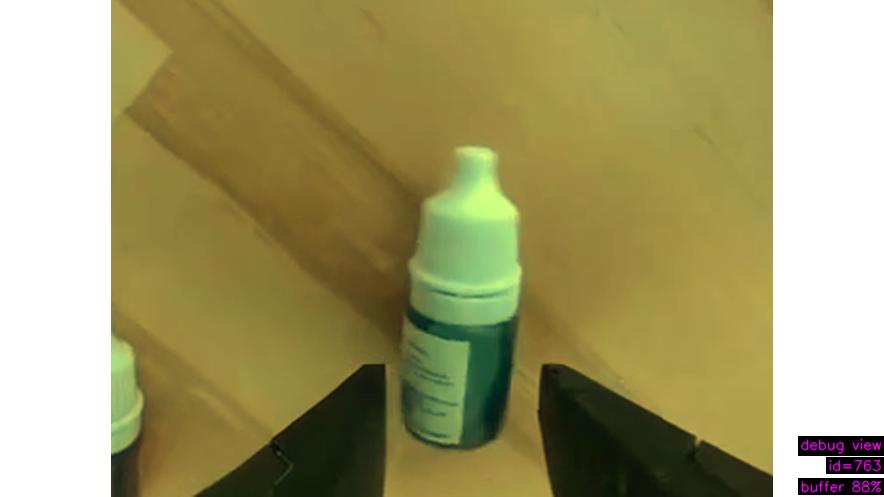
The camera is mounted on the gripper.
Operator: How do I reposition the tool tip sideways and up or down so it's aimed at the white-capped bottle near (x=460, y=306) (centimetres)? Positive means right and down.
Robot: -0.4, -2.1
